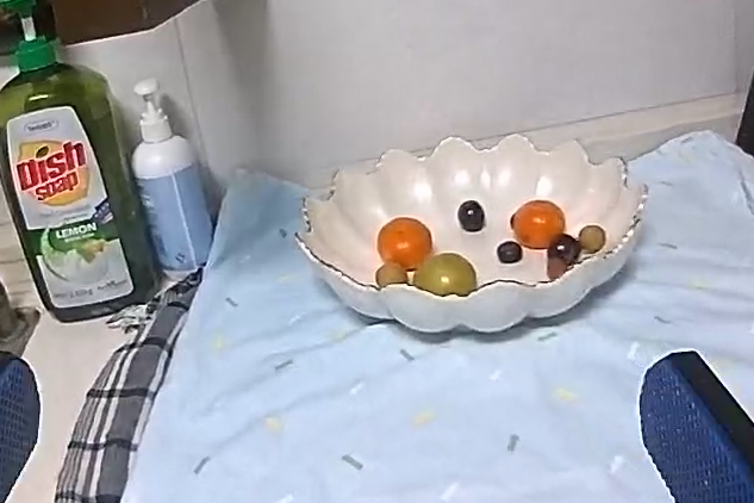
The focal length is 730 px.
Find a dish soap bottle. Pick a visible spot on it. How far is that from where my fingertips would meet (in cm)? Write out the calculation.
Where the fingertips would meet: pixel (337, 338), depth: about 13.1 cm
Dish soap bottle: pixel (172, 194), depth: about 63.5 cm
Forward = object depth - fingertip depth = 63.5 - 13.1 = 50.4 cm
Right of the fingertips: about -14.7 cm
Down from the fingertips: about 0.7 cm
Distance = sqrt(forward^2 + right^2 + down^2) = sqrt(50.4^2 + (-14.7)^2 + 0.7^2) = 52.5 cm
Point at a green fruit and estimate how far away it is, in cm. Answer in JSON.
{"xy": [443, 271], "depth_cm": 51.9}
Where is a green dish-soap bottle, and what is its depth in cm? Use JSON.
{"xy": [53, 119], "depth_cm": 56.2}
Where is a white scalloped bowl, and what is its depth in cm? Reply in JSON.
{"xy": [503, 173], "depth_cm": 68.3}
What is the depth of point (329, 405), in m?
0.464
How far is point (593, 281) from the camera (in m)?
0.486
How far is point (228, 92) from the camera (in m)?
0.688
